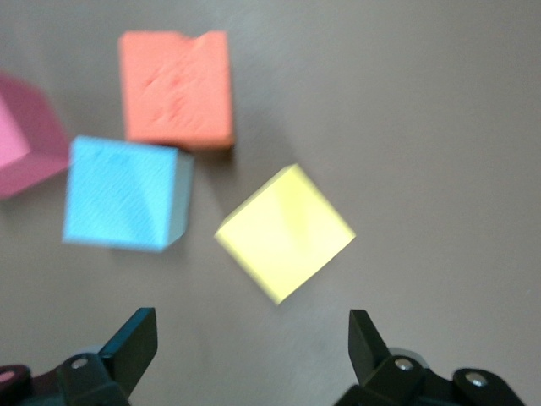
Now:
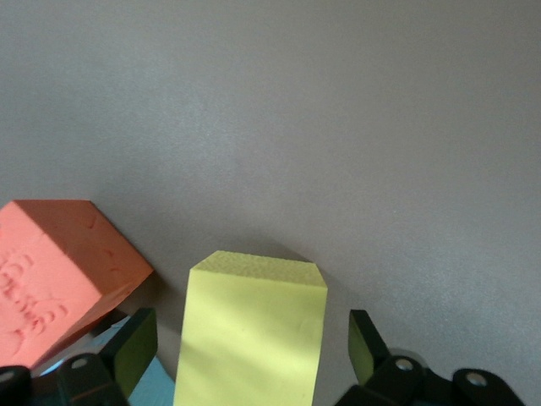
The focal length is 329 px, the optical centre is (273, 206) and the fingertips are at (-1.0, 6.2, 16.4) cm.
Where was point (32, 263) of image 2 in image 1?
[205, 78]
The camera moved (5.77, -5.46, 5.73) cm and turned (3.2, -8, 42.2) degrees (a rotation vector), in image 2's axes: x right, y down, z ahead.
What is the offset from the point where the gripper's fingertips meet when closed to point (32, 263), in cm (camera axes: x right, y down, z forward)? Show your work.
Match in image 1: (205, 78)
Lens distortion: small
Corrected for the turn = (205, 78) rotated by (-3.2, 8, -42.2) degrees = (190, 160)
Parallax in x = 190 - 32 = 158 px
Pixels from centre = 190 - 273 = -83 px
Depth = (focal length * move right - pixels from centre * move ahead) / parallax = (329 * 5.77 - (-83) * 5.73) / 158 = (1898.33 - (-475.59)) / 158 = 2373.92 / 158 = 15.0 cm
Right of the camera = (x - centre x) * depth / focal length = (32 - 273) * 15.0 / 329 = -11.0 cm
Down from the camera = (y - centre y) * depth / focal length = (263 - 206) * 15.0 / 329 = 2.6 cm
From the fingertips = (right, down, depth) - fingertips = (-11.0, 2.6, 15.0) - (-1.0, 6.2, 16.4) = (-10.0, -3.6, -1.4) cm
Between the fingers? no
